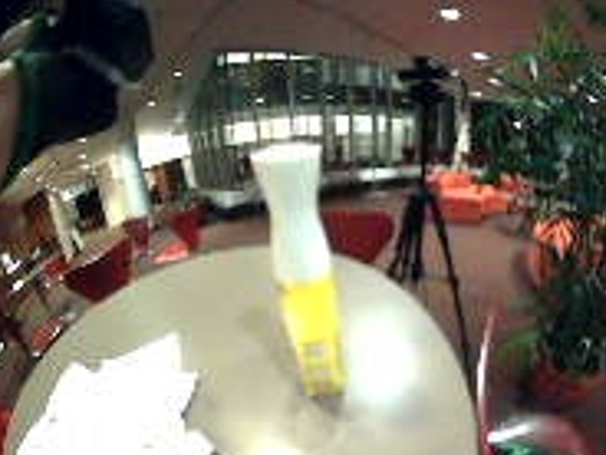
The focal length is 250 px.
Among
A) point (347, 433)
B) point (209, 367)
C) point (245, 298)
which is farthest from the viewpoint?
point (245, 298)

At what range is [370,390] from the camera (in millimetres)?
240

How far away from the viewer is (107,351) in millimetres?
341

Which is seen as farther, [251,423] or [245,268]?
[245,268]

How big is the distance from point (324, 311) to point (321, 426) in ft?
0.418

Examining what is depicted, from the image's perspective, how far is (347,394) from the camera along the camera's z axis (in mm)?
240

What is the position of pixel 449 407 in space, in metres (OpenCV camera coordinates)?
(0.166, 0.186, 0.198)

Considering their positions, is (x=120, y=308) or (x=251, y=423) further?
(x=120, y=308)

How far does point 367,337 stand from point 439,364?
109mm

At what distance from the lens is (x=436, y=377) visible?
0.240m

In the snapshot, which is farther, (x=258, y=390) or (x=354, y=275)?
(x=354, y=275)

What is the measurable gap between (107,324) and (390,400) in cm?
57.4

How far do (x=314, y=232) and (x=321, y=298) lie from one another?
2.40 inches

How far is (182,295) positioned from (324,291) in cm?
39.8

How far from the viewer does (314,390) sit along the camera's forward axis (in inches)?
9.72

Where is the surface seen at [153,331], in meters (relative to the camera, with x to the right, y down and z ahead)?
(-0.281, 0.176, 0.388)

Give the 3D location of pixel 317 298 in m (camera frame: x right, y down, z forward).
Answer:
(0.014, 0.064, 0.222)

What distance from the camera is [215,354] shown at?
1.057 ft

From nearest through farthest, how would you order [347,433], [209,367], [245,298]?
[347,433]
[209,367]
[245,298]

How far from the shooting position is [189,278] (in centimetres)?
56.3

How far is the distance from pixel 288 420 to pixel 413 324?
0.769ft

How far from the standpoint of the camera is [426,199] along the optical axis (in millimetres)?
819

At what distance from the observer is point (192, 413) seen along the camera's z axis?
0.225 meters
